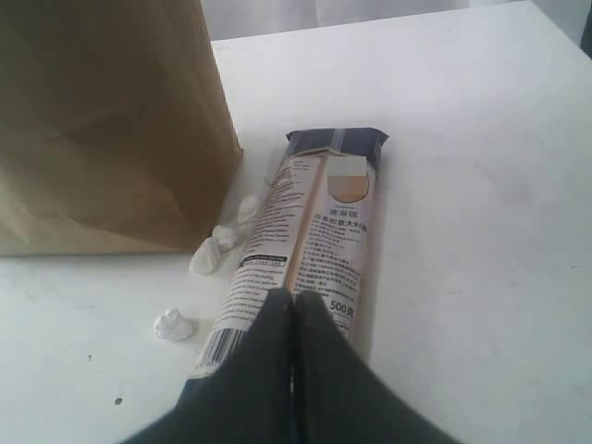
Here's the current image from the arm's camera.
the bag @ (102, 119) z distance from camera	26.4 centimetres
the pasta packet @ (315, 230) distance from viewpoint	31.9 centimetres
distant one of the surface at (55, 421), the surface at (586, 208)	the surface at (586, 208)
